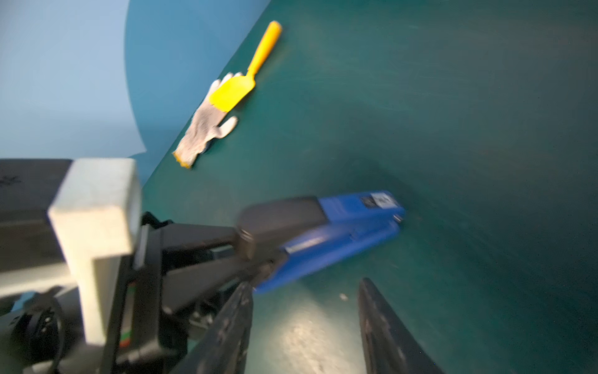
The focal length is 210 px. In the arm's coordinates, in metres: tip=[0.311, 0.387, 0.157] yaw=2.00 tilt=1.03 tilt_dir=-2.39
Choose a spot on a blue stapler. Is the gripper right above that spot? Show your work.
Blue stapler: pixel (349, 223)
Spot straight below the gripper: (366, 288)
Gap right in the image ≈ 0.010 m, ignoring height (the point only appears left of the landing spot because of the viewpoint)
Gap up in the image ≈ 0.042 m
Image right, in the arm's axes = (cos(yaw), sin(yaw)) = (cos(2.00), sin(2.00)) = (-0.416, 0.909)
Image up, in the arm's axes = (-sin(yaw), cos(yaw)) = (-0.909, -0.416)
Move = gap right * image right + gap up * image up = 0.010 * (-0.416, 0.909) + 0.042 * (-0.909, -0.416) = (-0.042, -0.008) m
Goal = tip + move = (0.311, 0.387) + (-0.042, -0.008) = (0.269, 0.379) m
Length of the move = sqrt((-0.042)^2 + (-0.008)^2) = 0.043 m
Lined up (within 0.02 m)? 0.043 >= 0.02, so no
